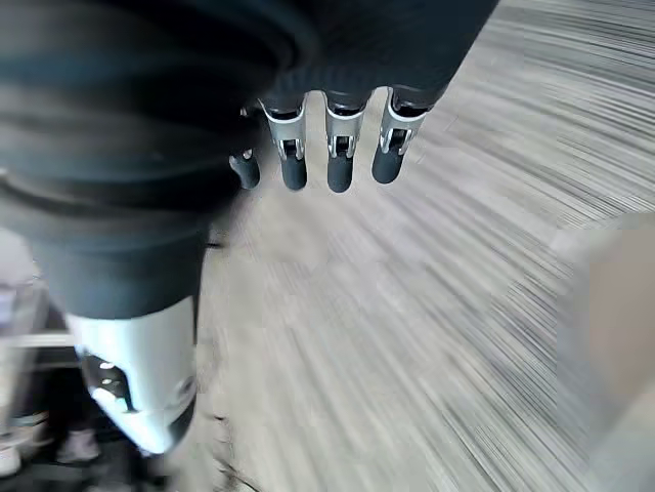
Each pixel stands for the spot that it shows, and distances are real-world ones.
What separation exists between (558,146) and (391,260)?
14.79 inches

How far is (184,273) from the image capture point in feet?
0.23

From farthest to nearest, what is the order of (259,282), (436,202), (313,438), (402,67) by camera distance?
(259,282)
(313,438)
(436,202)
(402,67)

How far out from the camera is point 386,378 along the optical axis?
718 millimetres

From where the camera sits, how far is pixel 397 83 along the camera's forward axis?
0.08m

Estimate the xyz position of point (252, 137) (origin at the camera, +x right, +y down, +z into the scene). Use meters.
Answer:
(-0.013, -0.026, 0.069)

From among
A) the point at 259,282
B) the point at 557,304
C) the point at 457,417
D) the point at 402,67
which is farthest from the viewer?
the point at 259,282

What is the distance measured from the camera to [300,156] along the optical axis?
161 millimetres

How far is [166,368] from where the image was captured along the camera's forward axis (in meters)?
0.08

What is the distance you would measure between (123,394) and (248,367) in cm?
108.9

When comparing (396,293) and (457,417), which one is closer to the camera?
(457,417)

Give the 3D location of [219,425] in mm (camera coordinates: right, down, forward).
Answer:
(-325, 581, 1151)

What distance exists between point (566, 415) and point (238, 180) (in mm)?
629

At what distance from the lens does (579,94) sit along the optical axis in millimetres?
566

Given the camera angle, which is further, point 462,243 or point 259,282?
point 259,282

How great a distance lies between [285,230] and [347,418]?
24.59 inches

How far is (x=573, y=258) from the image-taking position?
1.715 feet

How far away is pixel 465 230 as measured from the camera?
661 mm

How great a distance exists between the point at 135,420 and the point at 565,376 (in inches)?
24.31

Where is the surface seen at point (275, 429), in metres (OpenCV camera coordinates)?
(-0.103, 0.487, 0.940)

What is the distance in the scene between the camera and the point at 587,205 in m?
0.52

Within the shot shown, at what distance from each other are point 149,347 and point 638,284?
637mm
